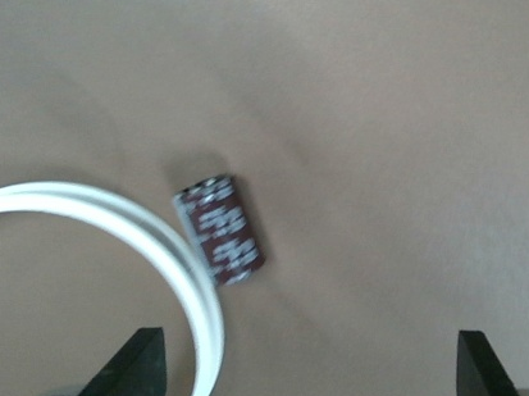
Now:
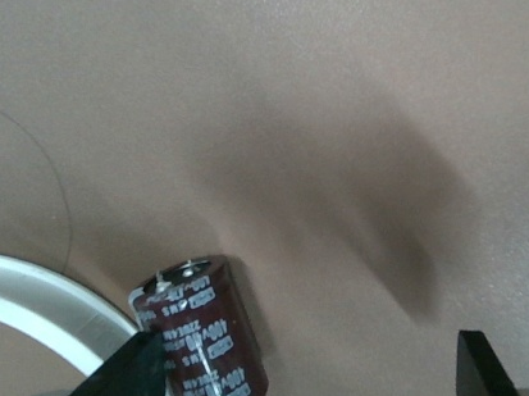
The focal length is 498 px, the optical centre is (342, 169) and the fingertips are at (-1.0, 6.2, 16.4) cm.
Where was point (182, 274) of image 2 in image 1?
[207, 183]
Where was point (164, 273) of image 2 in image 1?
[195, 185]
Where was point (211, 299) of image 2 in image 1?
[230, 193]
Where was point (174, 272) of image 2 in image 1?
[202, 183]
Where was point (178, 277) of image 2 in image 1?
[205, 185]
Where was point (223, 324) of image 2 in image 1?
[239, 209]
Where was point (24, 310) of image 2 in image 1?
[101, 211]
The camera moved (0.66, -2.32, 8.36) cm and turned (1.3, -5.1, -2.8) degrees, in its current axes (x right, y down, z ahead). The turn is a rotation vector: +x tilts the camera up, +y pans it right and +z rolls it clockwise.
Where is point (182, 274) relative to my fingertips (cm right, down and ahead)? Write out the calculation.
Same point in image 1: (207, 183)
Lens distortion: small
Without the rotation = (207, 183) rotated by (-1.3, 5.1, 2.8) degrees = (253, 189)
Shift in y = 189 - 274 = -85 px
Pixels from centre = 189 - 169 = 20 px
Depth = (focal length × move down - pixels from centre × move ahead) / shift = (498 × (-2.32) - 20 × 8.36) / (-85) = (-1155.36 - 167.2) / (-85) = -1322.56 / (-85) = 15.6 cm
Right of the camera = (x - centre x) × depth / focal length = (182 - 342) × 15.6 / 498 = -5.0 cm
Down from the camera = (y - centre y) × depth / focal length = (274 - 169) × 15.6 / 498 = 3.3 cm
Offset = (right, down, depth) - fingertips = (-5.0, 3.3, 15.6) - (-1.0, 6.2, 16.4) = (-4.0, -2.9, -0.8) cm
Is that point where the fingertips would close? no
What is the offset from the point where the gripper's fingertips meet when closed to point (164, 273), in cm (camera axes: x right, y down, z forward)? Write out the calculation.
Same point in image 1: (195, 185)
Lens distortion: small
Without the rotation = (195, 185) rotated by (-1.3, 5.1, 2.8) degrees = (241, 190)
Shift in y = 190 - 273 = -83 px
Pixels from centre = 190 - 169 = 21 px
Depth = (focal length × move down - pixels from centre × move ahead) / shift = (498 × (-2.32) - 21 × 8.36) / (-83) = (-1155.36 - 175.56) / (-83) = -1330.92 / (-83) = 16.0 cm
Right of the camera = (x - centre x) × depth / focal length = (164 - 342) × 16.0 / 498 = -5.7 cm
Down from the camera = (y - centre y) × depth / focal length = (273 - 169) × 16.0 / 498 = 3.3 cm
Offset = (right, down, depth) - fingertips = (-5.7, 3.3, 16.0) - (-1.0, 6.2, 16.4) = (-4.7, -2.9, -0.4) cm
Is that point where the fingertips would close? no
